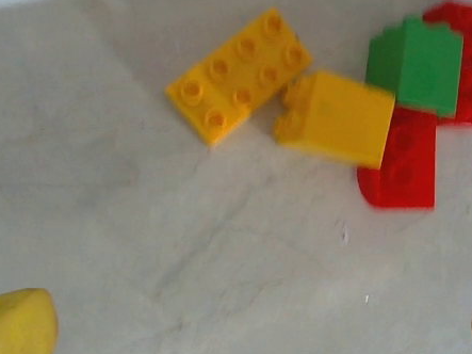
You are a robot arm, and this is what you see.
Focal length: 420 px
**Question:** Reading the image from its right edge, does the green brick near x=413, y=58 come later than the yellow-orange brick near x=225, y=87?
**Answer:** no

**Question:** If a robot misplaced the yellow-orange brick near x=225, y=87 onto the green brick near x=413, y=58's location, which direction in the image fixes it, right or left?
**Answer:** left

